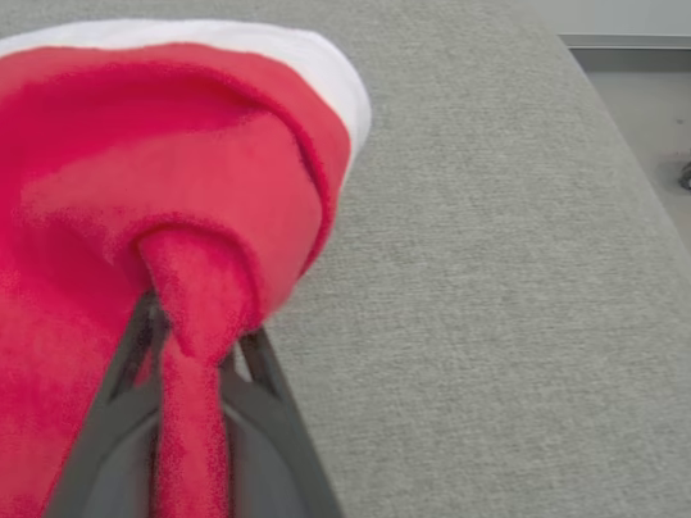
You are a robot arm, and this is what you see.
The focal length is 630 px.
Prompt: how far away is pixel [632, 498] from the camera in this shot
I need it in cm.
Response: Seen from the camera, pixel [632, 498] lies at a depth of 20.0 centimetres.

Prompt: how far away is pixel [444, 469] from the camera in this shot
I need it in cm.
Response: Seen from the camera, pixel [444, 469] lies at a depth of 18.8 centimetres.

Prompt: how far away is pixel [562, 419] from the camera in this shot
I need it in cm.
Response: Seen from the camera, pixel [562, 419] lies at a depth of 20.7 centimetres.

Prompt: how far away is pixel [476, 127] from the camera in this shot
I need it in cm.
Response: Seen from the camera, pixel [476, 127] lies at a depth of 27.0 centimetres.

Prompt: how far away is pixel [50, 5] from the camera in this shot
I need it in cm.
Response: Seen from the camera, pixel [50, 5] lies at a depth of 25.0 centimetres.

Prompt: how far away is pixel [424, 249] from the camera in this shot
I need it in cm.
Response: Seen from the camera, pixel [424, 249] lies at a depth of 22.5 centimetres.

